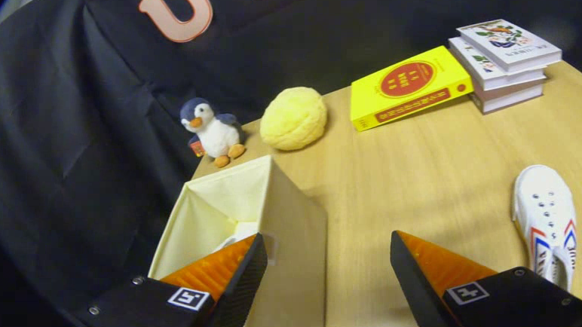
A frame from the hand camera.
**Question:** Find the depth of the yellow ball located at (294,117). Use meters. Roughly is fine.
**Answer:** 0.51

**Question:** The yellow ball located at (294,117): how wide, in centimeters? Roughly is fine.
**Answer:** 15

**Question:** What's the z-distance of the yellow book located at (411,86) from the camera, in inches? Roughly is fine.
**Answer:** 19

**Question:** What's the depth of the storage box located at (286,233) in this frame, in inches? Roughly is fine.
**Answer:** 10

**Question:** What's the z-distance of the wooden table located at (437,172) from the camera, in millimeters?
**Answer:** 361

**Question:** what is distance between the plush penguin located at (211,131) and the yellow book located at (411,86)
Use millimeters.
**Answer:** 523

